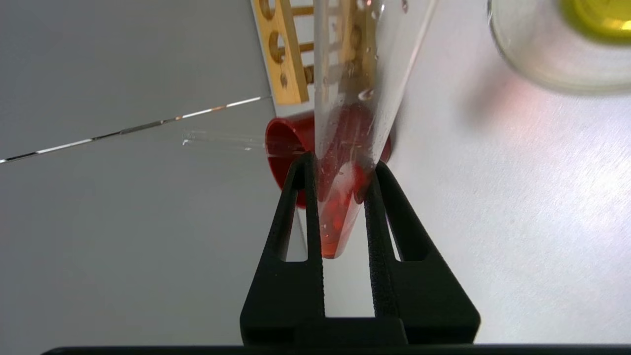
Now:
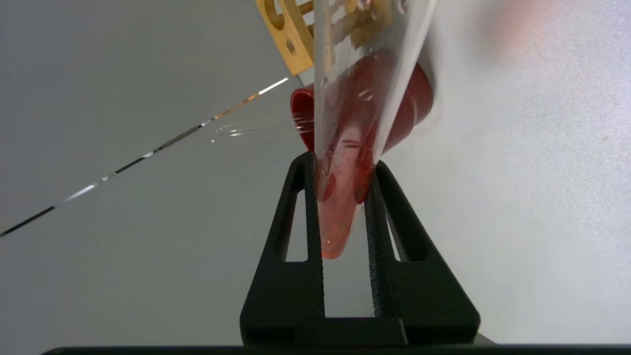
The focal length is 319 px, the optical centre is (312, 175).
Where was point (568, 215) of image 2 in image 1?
[478, 274]
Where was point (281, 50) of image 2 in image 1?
[272, 80]
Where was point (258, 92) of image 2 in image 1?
[226, 105]
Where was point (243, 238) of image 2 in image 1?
[178, 244]
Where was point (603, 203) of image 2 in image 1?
[504, 268]
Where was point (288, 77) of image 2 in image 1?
[260, 98]
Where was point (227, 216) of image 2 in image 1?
[167, 219]
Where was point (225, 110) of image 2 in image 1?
[191, 114]
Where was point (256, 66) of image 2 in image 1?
[232, 80]
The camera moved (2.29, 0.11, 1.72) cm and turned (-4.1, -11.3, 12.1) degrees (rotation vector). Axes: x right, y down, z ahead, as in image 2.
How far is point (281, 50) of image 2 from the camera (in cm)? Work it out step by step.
Match in image 1: (272, 80)
Lens distortion: small
Corrected for the turn = (272, 80) rotated by (4.1, 11.3, -12.1) degrees = (313, 60)
Shift in x = 313 − 281 = 32 px
Pixels from centre = 313 − 312 = 1 px
Depth = (focal length × move right − pixels from centre × move ahead) ÷ shift = (319 × 2.29 − 1 × 1.72) ÷ 32 = (730.51 − 1.72) ÷ 32 = 728.79 ÷ 32 = 22.8 cm
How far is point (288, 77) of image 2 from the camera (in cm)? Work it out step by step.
Match in image 1: (260, 98)
Lens distortion: small
Corrected for the turn = (260, 98) rotated by (4.1, 11.3, -12.1) degrees = (305, 81)
Shift in x = 305 − 288 = 17 px
Pixels from centre = 305 − 312 = -7 px
Depth = (focal length × move right − pixels from centre × move ahead) ÷ shift = (319 × 2.29 − (-7) × 1.72) ÷ 17 = (730.51 − (-12.04)) ÷ 17 = 742.55 ÷ 17 = 43.7 cm
